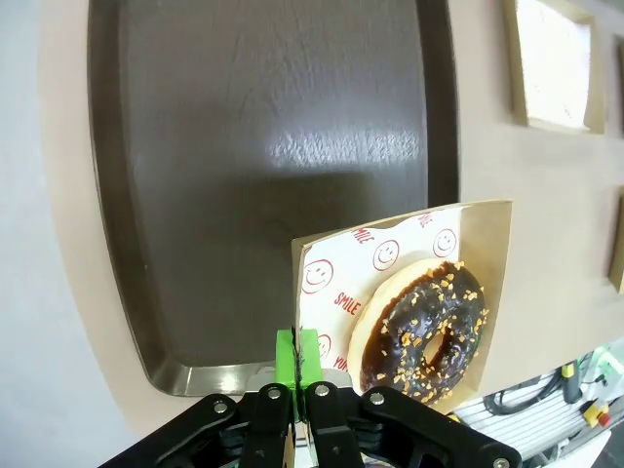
Relative to the camera, the donut @ (424,331) sits at a depth of 17.3 cm.
Relative to the camera, the box @ (487,253) sits at a depth of 19.2 cm.
Relative to the camera, the spot at (214,334) sits at a depth of 31.1 cm.
Relative to the camera, the spot at (66,90) sits at a depth of 23.3 cm.
Relative to the camera, the spot at (588,371) sits at a depth of 61.9 cm.
Relative to the camera, the spot at (442,339) sits at a depth of 18.4 cm.
In this image, the spot at (550,261) is behind the spot at (348,292) by roughly 18.0 cm.
The distance from the spot at (66,90) to the donut @ (424,331) is 32.3 cm.
